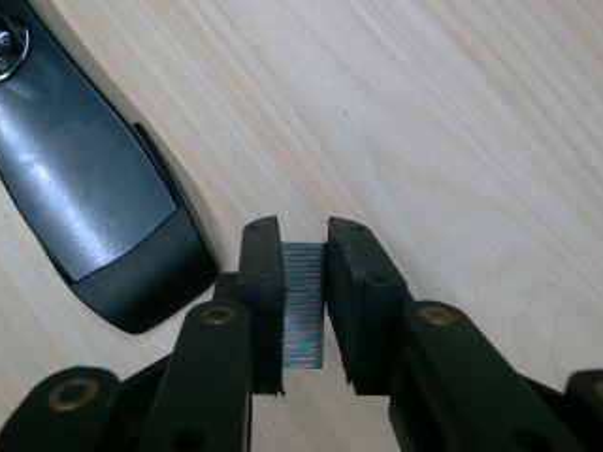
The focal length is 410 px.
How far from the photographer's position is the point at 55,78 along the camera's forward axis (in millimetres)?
131

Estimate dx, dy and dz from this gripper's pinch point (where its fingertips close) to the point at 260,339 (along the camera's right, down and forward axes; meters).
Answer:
(-0.007, 0.014, -0.038)

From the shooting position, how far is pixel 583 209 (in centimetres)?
15.6

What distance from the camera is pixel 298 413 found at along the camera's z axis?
0.14m

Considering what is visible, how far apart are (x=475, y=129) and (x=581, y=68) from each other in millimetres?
46

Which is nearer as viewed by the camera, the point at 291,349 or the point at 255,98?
the point at 291,349

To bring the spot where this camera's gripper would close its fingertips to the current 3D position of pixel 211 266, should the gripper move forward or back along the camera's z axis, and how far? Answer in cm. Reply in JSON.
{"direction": "forward", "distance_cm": 2.5}

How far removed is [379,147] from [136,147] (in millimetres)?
86

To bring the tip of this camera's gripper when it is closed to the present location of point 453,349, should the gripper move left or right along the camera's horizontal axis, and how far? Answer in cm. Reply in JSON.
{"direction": "right", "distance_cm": 2.3}

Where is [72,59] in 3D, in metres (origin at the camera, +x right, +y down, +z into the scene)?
(-0.078, -0.057, 0.133)

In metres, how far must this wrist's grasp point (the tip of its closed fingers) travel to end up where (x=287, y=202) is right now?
0.04

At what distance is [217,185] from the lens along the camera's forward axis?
0.15 meters

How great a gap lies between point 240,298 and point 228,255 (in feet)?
0.24

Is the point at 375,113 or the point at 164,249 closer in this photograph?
the point at 164,249

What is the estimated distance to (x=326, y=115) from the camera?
0.15 metres

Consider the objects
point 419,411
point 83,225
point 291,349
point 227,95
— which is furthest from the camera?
point 227,95

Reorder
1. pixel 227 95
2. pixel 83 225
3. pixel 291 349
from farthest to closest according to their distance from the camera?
pixel 227 95, pixel 83 225, pixel 291 349

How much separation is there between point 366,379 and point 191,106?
11.5 cm

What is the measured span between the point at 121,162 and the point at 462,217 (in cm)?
12.1

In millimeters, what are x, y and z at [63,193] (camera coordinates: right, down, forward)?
(-79, -11, 129)

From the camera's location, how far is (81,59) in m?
0.15

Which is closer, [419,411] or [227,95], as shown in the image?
[419,411]

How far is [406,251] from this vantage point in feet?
0.49

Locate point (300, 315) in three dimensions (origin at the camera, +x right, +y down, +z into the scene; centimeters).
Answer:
(0.0, 2.1, 9.5)

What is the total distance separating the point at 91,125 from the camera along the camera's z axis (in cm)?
13.1

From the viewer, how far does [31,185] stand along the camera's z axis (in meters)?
0.13

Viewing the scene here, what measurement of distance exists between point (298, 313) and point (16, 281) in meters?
0.11
